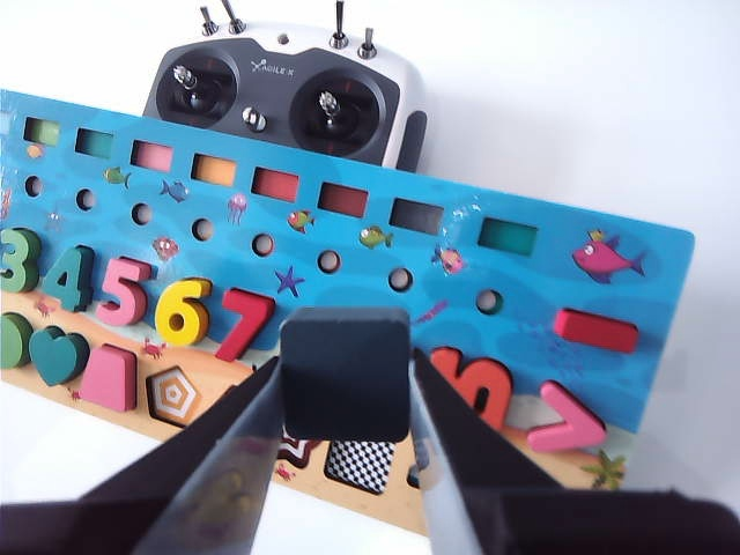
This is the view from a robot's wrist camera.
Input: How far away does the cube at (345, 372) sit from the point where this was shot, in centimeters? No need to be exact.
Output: about 11 centimeters
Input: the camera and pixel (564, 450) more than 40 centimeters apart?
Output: no
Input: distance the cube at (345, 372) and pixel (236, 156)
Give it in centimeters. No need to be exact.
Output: about 21 centimeters
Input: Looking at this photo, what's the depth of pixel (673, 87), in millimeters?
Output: about 323 millimeters
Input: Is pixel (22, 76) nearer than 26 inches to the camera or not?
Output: yes
